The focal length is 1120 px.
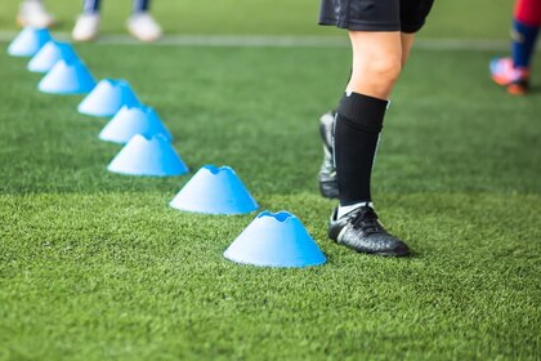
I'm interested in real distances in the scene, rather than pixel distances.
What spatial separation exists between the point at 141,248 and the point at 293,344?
34.1 inches

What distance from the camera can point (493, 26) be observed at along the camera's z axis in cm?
1014

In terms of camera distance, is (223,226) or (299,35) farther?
(299,35)

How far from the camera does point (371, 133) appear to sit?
376 centimetres

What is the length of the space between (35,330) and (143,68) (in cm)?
448

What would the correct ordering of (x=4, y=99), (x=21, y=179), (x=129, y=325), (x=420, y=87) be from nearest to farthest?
(x=129, y=325), (x=21, y=179), (x=4, y=99), (x=420, y=87)

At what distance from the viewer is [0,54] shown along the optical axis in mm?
7100

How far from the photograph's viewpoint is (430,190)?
4.66 meters

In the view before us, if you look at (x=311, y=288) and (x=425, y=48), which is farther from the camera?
(x=425, y=48)

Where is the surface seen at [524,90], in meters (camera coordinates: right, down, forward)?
(1.60, -0.56, 7.12)

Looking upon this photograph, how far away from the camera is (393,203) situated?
4.43 m

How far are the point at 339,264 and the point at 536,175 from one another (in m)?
1.82

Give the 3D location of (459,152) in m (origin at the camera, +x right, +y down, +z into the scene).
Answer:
(0.90, -0.13, 5.40)

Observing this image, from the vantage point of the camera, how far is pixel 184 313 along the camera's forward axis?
294 cm

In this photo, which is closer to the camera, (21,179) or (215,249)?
(215,249)

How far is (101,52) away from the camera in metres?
7.62

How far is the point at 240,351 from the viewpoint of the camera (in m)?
2.72

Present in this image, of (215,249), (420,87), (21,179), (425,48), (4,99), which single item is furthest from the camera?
(425,48)

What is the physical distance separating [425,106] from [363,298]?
3.45 metres

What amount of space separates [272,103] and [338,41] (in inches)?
103

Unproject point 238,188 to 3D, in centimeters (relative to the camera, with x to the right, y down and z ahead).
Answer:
(-11, 3, 409)

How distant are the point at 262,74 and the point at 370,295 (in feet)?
13.5

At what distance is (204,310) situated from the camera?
299cm
